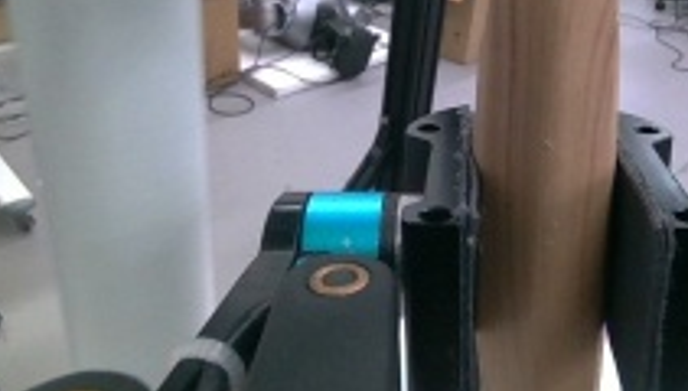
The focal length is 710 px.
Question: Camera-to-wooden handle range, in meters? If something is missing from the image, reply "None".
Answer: 0.08 metres.

